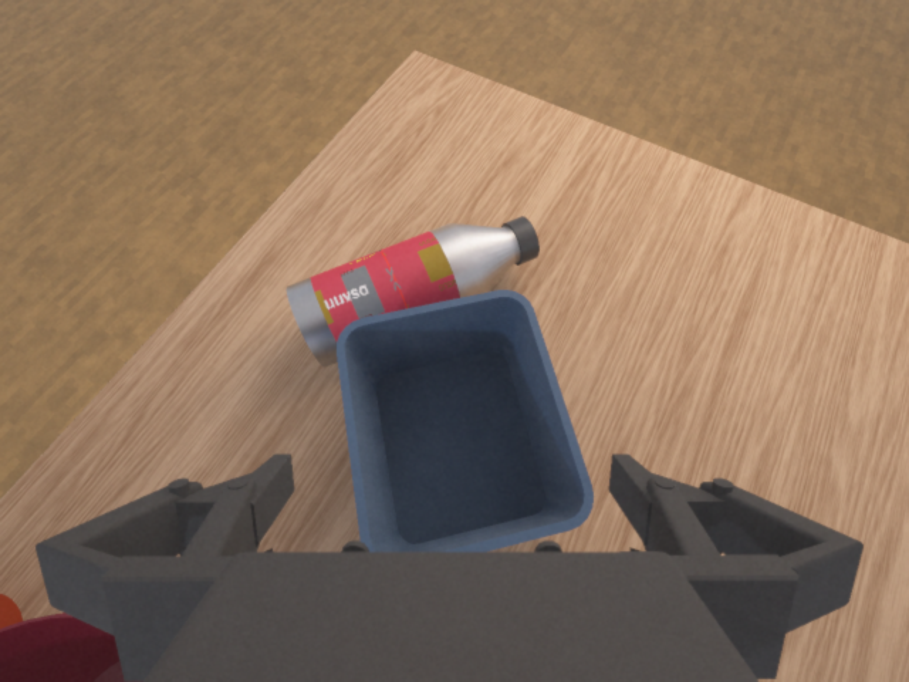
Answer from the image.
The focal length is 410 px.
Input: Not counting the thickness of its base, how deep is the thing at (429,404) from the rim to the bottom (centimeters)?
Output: 7.9
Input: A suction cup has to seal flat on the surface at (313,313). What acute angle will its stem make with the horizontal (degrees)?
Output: 73
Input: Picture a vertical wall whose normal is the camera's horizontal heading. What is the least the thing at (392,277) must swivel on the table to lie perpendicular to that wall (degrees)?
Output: 66
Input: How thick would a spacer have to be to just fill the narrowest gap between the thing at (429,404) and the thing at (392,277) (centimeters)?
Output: 1.0
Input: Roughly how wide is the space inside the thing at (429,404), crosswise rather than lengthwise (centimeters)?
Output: 8.8
